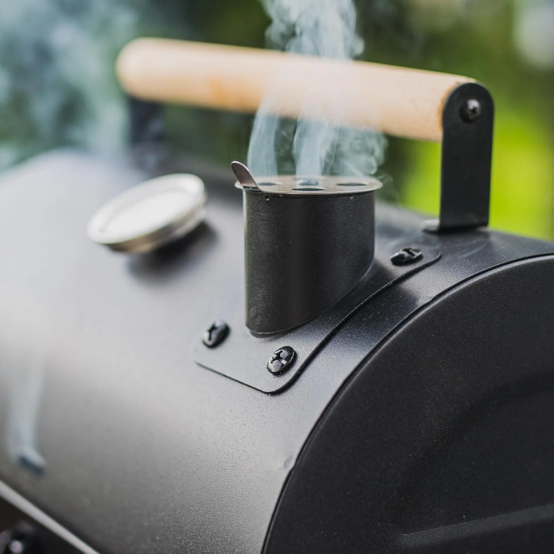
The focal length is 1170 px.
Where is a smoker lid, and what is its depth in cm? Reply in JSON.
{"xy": [303, 184], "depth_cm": 46.4}
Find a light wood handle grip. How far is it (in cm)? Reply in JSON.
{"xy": [288, 85], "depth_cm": 54.7}
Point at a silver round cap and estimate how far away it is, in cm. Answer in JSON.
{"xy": [151, 214], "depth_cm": 56.9}
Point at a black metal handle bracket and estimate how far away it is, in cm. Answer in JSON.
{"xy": [464, 160], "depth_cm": 49.0}
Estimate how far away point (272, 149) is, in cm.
51.5
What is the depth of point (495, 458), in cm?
46.3
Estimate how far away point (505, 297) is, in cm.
45.1
